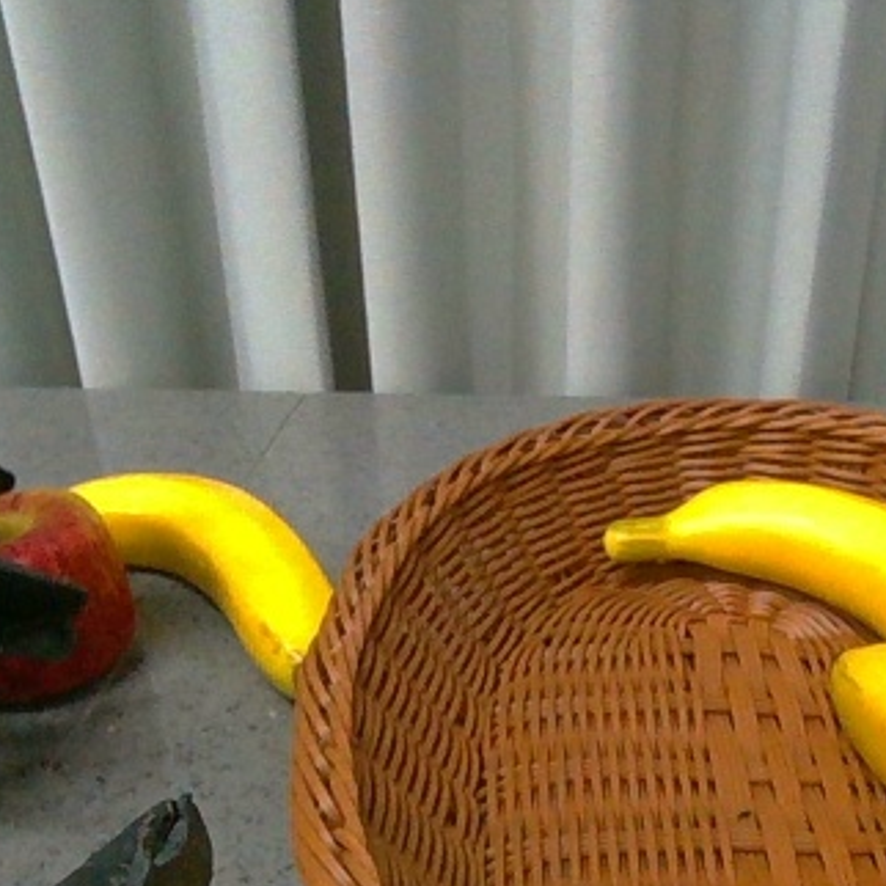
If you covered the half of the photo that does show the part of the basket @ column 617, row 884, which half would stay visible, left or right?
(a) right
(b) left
b
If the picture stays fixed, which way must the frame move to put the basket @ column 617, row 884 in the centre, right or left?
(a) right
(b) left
a
